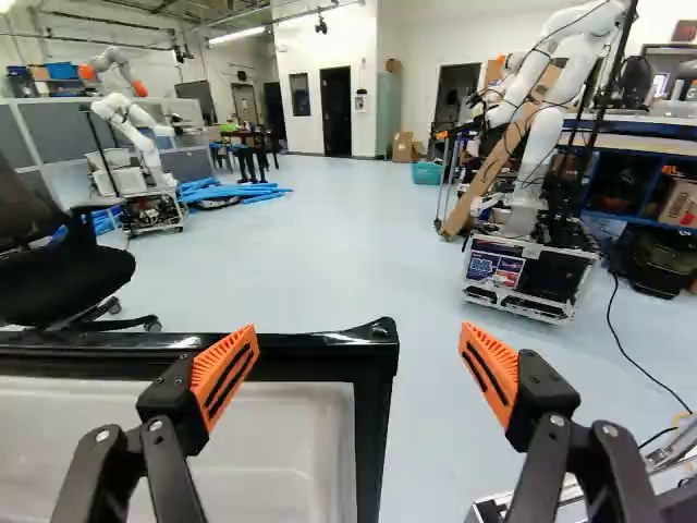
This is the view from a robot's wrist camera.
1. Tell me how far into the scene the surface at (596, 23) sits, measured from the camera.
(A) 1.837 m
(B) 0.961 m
B
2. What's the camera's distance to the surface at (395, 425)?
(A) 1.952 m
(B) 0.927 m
B
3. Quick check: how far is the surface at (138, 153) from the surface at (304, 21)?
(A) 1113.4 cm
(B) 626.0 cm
B
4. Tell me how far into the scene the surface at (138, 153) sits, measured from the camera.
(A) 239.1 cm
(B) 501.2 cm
A
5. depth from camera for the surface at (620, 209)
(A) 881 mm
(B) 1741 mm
B
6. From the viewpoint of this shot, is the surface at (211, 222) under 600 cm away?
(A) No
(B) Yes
B
